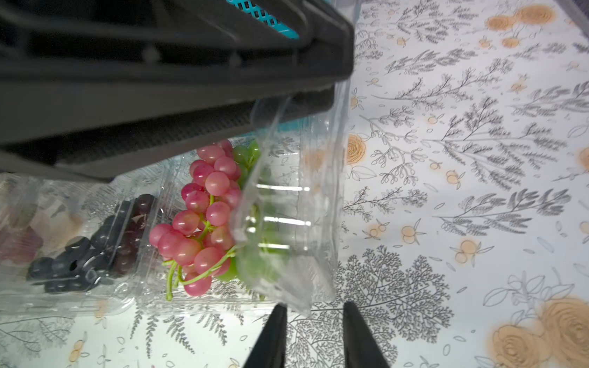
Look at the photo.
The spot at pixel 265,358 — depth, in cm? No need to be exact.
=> Maybe 7 centimeters.
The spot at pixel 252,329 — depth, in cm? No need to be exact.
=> Maybe 21 centimeters.
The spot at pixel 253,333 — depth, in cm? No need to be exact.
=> Maybe 20 centimeters.
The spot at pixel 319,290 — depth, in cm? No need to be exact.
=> Maybe 20 centimeters.
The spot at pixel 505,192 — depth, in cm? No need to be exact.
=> Maybe 20 centimeters.
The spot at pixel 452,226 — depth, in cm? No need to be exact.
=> Maybe 20 centimeters.
